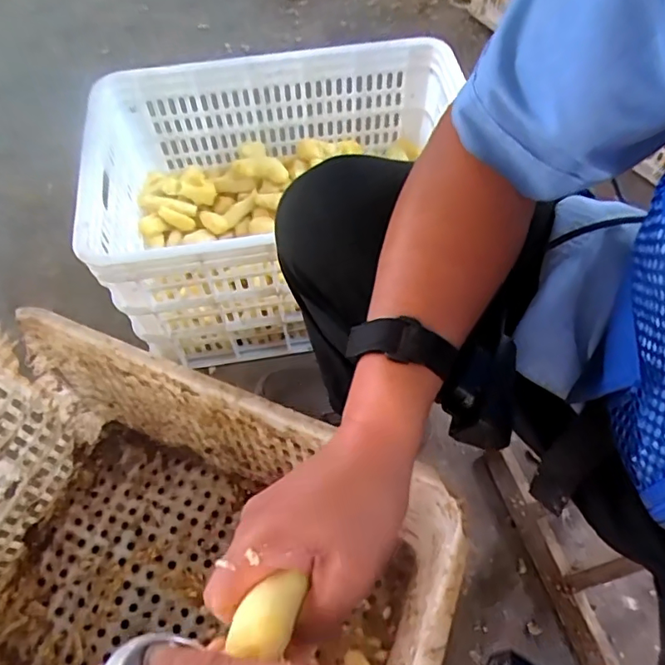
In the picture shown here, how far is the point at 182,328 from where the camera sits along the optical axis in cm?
76.0

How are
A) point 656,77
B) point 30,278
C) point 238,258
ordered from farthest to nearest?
point 30,278
point 238,258
point 656,77

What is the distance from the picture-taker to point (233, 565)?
10.68 inches

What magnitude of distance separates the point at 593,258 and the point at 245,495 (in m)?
0.558

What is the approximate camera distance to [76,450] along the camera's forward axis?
775 mm

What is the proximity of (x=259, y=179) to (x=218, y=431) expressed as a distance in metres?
0.430

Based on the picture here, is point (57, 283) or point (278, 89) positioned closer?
point (278, 89)

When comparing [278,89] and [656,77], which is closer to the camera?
[656,77]

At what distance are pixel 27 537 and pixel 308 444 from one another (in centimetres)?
45.2

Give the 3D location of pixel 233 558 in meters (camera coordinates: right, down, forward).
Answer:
(-0.050, 0.114, 0.272)

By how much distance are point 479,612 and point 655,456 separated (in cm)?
49.5

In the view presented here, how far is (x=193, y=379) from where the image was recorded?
52.5cm

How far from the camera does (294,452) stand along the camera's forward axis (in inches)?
22.51

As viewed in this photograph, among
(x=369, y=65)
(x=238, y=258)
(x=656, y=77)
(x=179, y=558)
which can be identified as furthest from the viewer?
(x=369, y=65)

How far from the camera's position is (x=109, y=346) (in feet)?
1.780

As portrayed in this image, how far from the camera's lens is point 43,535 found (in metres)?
0.722

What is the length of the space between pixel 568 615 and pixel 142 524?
1.848ft

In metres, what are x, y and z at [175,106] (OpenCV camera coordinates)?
(-0.239, -0.344, 0.818)

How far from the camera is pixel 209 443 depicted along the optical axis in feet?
2.240

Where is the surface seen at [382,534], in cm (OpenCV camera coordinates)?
(2.6, 10.4, 27.5)

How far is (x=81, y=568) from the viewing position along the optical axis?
0.708 m

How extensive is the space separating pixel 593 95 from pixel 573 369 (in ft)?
0.572

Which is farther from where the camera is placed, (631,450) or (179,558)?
(179,558)
